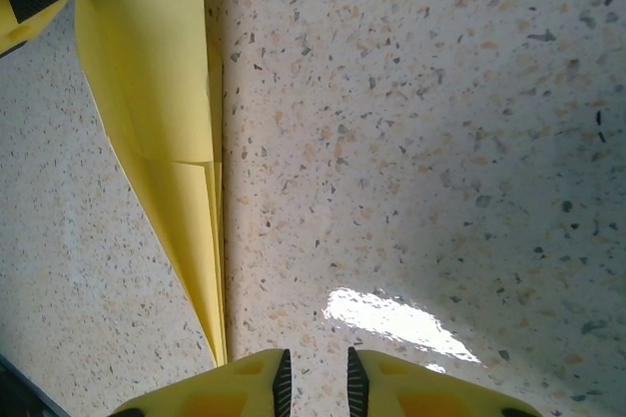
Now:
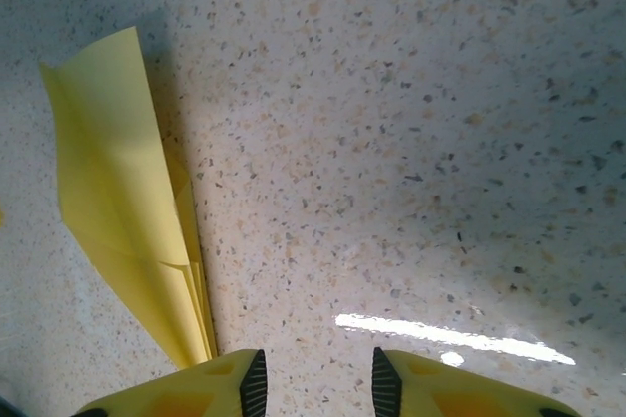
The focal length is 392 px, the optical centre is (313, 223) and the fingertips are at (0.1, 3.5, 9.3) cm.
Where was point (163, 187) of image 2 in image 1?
[197, 62]
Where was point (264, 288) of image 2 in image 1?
[297, 199]
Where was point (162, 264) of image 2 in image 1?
[179, 163]
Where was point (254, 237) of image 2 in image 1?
[294, 133]
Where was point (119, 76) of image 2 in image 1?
out of view
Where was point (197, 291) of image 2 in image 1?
[216, 200]
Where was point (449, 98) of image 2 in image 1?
out of view
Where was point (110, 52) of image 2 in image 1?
out of view
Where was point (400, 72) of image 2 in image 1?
out of view
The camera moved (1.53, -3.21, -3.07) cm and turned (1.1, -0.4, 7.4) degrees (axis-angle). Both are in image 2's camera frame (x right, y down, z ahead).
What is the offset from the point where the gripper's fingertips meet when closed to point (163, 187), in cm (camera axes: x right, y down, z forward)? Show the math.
In image 1: (197, 62)
Lens distortion: small
Without the rotation = (197, 62) rotated by (-1.1, 0.4, -7.4) degrees = (182, 87)
Parallax in y = 87 - 187 = -100 px
Pixels from centre = 87 - 223 = -136 px
Depth = (focal length * move down - pixels from centre * move ahead) / parallax = (392 * (-3.21) - (-136) * (-3.07)) / (-100) = (-1258.32 - 417.52) / (-100) = -1675.84 / (-100) = 16.8 cm
Right of the camera = (x - centre x) * depth / focal length = (163 - 313) * 16.8 / 392 = -6.4 cm
Down from the camera = (y - centre y) * depth / focal length = (187 - 223) * 16.8 / 392 = -1.5 cm
Offset = (right, down, depth) - fingertips = (-6.4, -1.5, 16.8) - (0.1, 3.5, 9.3) = (-6.5, -5.0, 7.5) cm
Between the fingers? no
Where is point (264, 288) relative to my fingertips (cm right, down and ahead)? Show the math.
In image 1: (297, 199)
Lens distortion: small
Without the rotation = (297, 199) rotated by (-1.1, 0.4, -7.4) degrees = (297, 209)
Parallax in y = 209 - 288 = -79 px
Pixels from centre = 209 - 223 = -14 px
Depth = (focal length * move down - pixels from centre * move ahead) / parallax = (392 * (-3.21) - (-14) * (-3.07)) / (-79) = (-1258.32 - 42.98) / (-79) = -1301.3 / (-79) = 16.5 cm
Right of the camera = (x - centre x) * depth / focal length = (264 - 313) * 16.5 / 392 = -2.1 cm
Down from the camera = (y - centre y) * depth / focal length = (288 - 223) * 16.5 / 392 = 2.7 cm
Offset = (right, down, depth) - fingertips = (-2.1, 2.7, 16.5) - (0.1, 3.5, 9.3) = (-2.2, -0.8, 7.2) cm
Between the fingers? no
